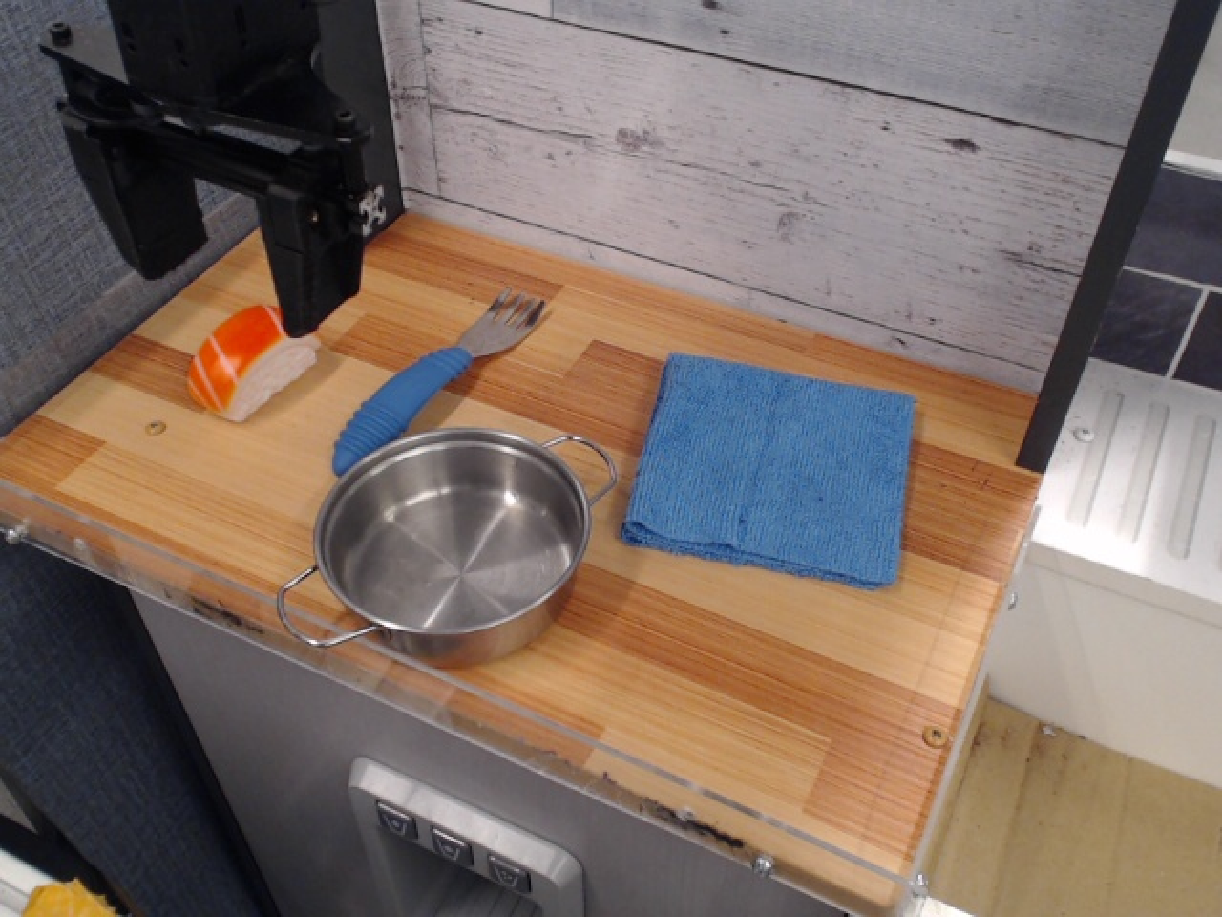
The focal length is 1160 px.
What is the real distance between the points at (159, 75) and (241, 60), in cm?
2.0
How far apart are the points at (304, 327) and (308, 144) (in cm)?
5.1
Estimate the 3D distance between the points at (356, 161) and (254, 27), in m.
0.04
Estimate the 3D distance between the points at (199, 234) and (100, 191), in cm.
3.7
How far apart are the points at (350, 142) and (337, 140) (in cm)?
0.3
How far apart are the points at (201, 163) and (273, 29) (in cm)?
4.1
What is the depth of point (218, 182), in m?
0.31
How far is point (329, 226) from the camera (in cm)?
30.3
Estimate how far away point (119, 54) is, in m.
0.31
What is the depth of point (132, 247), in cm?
33.6
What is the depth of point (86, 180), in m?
0.32
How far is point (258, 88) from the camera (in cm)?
29.6
